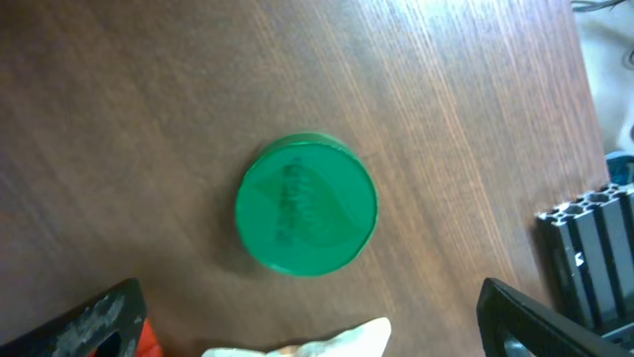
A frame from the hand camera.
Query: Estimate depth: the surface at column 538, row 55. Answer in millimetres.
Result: 220 mm
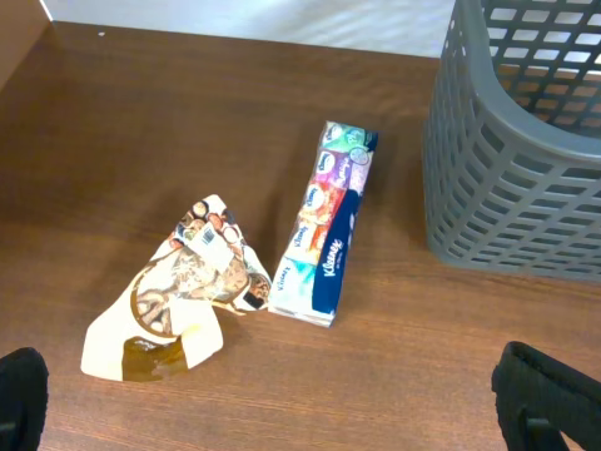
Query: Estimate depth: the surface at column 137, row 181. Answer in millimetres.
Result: 565 mm
